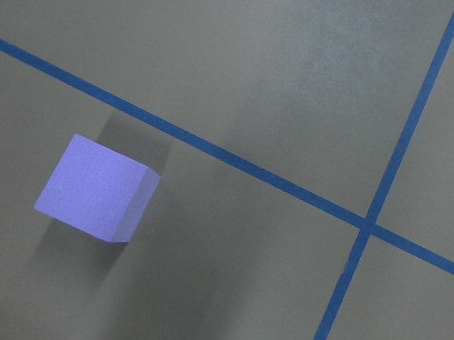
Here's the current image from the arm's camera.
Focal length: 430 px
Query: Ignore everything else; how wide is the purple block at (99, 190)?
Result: 7.5 centimeters
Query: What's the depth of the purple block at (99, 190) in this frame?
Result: 31.2 centimeters
